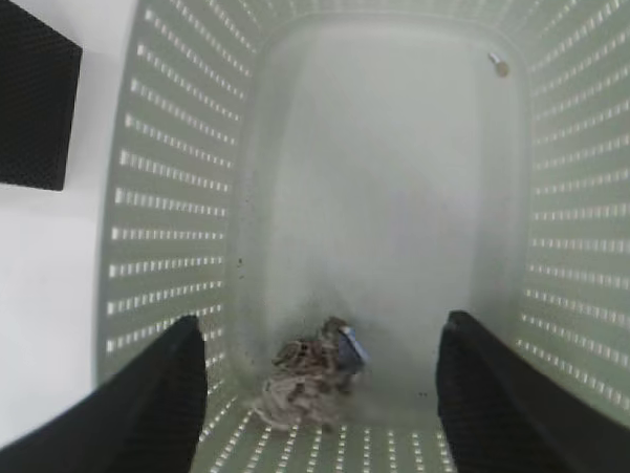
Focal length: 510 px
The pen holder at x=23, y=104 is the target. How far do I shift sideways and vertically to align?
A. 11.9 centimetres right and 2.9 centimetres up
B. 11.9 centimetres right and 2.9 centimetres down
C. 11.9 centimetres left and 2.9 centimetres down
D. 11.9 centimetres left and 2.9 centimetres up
D
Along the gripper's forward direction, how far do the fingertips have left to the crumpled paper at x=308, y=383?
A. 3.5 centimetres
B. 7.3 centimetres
B
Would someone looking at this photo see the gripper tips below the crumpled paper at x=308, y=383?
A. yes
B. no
B
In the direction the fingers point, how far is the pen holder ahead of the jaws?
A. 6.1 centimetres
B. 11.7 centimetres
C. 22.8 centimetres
B
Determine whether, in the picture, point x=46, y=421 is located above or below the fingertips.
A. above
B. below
B
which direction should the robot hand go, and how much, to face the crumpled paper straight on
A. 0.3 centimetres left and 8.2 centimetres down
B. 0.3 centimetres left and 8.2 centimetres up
A
